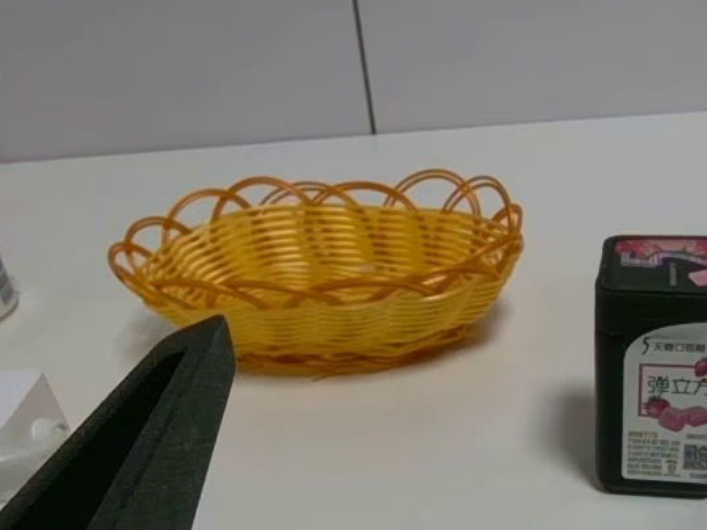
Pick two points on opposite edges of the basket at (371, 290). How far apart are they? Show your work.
Physical size ≈ 17.5 cm
Edges: (123, 283), (514, 266)
Size in pixels = √((514 − 123)² + (283 − 266)²) = 391 px
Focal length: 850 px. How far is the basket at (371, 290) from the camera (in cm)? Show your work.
Depth = focal length × physical size ÷ size in pixels = 850 × 17.5 ÷ 391 = 38.0 cm
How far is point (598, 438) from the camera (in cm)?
29.5
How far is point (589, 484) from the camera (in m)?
0.314
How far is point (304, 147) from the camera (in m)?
0.638
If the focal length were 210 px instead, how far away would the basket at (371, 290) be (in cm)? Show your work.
Depth = focal length × physical size ÷ size in pixels = 210 × 17.5 ÷ 391 = 9.4 cm
